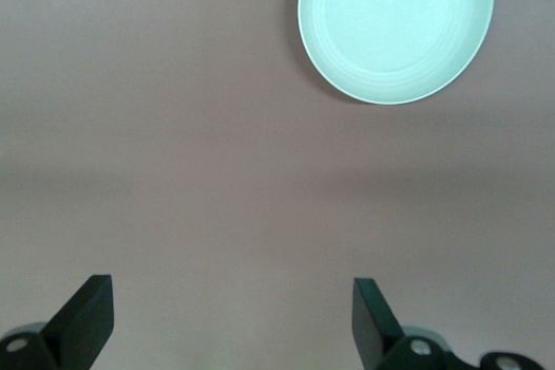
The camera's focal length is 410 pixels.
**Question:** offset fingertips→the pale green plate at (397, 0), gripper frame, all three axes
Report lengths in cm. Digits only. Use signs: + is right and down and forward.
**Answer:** (17.3, -18.4, 34.0)

